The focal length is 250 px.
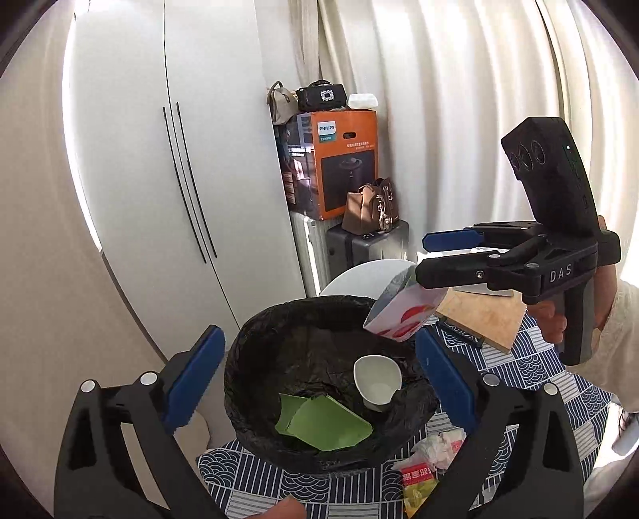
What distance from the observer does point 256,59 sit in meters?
0.91

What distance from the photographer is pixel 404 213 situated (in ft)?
4.15

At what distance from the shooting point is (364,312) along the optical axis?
0.34 metres

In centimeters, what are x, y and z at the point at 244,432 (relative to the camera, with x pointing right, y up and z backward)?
(-7.1, -16.5, -18.4)

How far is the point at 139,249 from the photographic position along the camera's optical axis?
91.2 centimetres

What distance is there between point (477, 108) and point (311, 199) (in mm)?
883

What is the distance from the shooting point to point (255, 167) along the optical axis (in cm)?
114.7

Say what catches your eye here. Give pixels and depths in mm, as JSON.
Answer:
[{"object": "black-lined bin", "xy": [280, 339], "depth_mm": 363}]

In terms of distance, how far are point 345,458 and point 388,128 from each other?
4.306 feet

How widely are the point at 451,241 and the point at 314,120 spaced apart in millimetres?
943

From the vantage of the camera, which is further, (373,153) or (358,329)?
(373,153)

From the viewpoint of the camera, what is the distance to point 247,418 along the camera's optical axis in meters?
0.22

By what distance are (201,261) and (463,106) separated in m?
1.40

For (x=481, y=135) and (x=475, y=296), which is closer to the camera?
(x=475, y=296)

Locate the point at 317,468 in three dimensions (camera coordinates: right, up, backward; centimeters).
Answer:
(-0.2, -19.8, -17.1)

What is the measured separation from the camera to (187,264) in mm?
1088

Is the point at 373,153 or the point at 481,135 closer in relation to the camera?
the point at 481,135

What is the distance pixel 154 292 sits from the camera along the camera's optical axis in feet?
3.32
